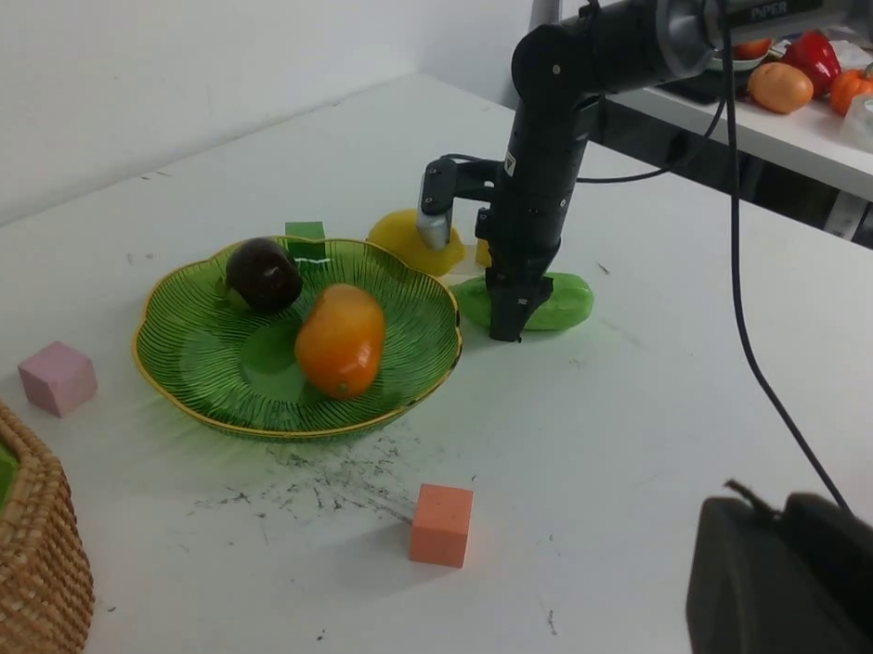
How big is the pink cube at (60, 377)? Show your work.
Real size ≈ 5.0 cm
Edges: (28, 398), (89, 360)
Apparent size = √((89 − 28)² + (398 − 360)²) = 72 px
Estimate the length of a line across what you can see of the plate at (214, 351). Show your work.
Real size ≈ 24.1 cm
Edges: (136, 331), (462, 346)
Apparent size = √((462 − 136)² + (346 − 331)²) = 326 px
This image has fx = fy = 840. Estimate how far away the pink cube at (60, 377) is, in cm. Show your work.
Distance = focal length × real size ÷ apparent size = 840 × 5.0 ÷ 72 = 58.3 cm
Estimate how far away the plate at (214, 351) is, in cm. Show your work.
Distance = focal length × real size ÷ apparent size = 840 × 24.1 ÷ 326 = 62.1 cm
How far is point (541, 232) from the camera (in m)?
0.62
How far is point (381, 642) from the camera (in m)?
0.49
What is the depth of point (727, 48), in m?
0.51
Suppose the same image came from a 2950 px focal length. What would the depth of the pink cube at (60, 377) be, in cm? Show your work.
Distance = focal length × real size ÷ apparent size = 2950 × 5.0 ÷ 72 = 204.9 cm
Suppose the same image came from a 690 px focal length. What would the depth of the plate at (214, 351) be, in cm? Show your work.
Distance = focal length × real size ÷ apparent size = 690 × 24.1 ÷ 326 = 51.0 cm
